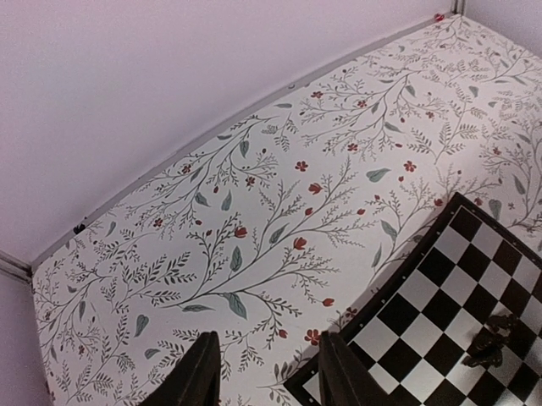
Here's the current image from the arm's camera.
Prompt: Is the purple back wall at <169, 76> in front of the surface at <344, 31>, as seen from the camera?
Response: yes

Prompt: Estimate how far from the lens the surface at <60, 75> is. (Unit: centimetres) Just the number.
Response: 27.6

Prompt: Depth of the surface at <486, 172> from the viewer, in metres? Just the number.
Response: 0.304

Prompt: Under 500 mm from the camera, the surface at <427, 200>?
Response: yes

